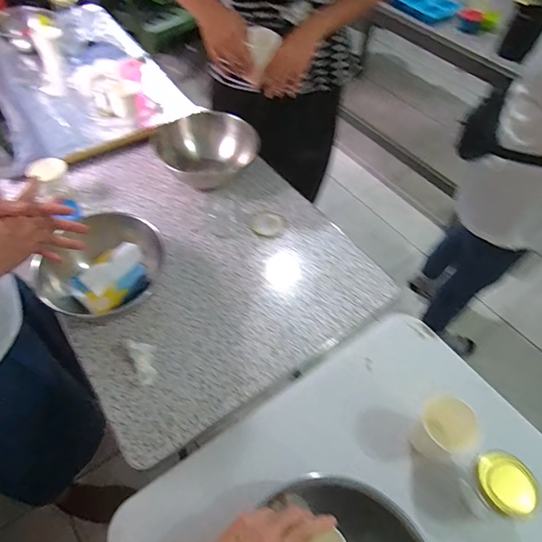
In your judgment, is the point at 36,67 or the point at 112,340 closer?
the point at 112,340

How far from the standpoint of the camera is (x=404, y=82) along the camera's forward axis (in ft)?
7.235

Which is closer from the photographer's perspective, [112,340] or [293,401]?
[293,401]

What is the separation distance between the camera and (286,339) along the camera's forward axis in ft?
2.442

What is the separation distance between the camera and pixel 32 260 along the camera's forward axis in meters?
0.662

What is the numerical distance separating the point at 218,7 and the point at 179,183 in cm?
37.2

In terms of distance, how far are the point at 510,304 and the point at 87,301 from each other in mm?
1629

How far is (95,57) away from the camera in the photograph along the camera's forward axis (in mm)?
1184

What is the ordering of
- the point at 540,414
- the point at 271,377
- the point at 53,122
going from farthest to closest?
the point at 540,414 → the point at 53,122 → the point at 271,377

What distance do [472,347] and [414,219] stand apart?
61.9cm

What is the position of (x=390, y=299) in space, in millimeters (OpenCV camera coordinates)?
(234, 56, 815)

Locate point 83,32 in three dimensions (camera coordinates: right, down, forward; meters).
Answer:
(-0.616, -0.784, 1.273)

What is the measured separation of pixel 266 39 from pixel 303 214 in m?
0.367

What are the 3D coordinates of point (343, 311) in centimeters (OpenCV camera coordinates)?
(13.6, 7.8, 78.3)

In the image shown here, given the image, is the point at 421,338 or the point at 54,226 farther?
the point at 421,338

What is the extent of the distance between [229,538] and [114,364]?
0.356m

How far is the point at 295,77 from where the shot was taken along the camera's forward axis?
0.847 metres

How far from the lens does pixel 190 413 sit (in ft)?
2.151

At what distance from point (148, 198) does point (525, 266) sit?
1.522 m

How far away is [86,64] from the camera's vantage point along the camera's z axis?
1.161m

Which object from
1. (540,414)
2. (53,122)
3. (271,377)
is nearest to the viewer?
(271,377)

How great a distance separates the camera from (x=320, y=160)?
43.04 inches

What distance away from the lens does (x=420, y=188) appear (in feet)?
5.793
